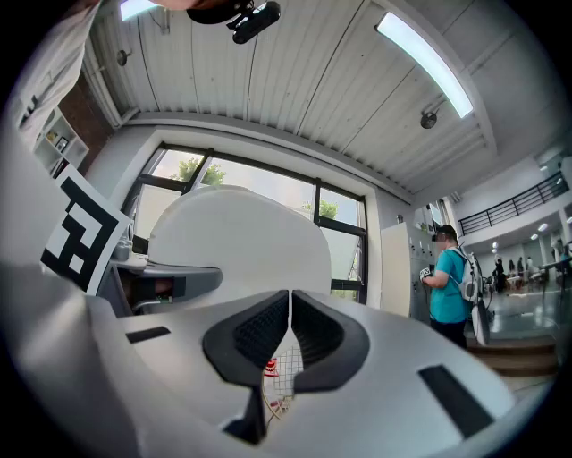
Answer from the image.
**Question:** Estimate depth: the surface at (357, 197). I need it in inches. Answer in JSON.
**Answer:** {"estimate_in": 87.5}

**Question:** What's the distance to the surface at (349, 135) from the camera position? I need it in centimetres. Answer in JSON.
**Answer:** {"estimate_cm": 151.1}

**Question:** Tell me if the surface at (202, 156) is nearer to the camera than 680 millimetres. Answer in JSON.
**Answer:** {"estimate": false}

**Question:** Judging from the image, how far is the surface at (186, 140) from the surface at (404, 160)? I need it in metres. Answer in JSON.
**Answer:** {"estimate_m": 3.333}

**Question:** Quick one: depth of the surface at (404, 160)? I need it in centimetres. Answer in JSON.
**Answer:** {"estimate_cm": 157.0}

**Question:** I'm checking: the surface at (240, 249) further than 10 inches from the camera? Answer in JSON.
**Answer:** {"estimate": false}

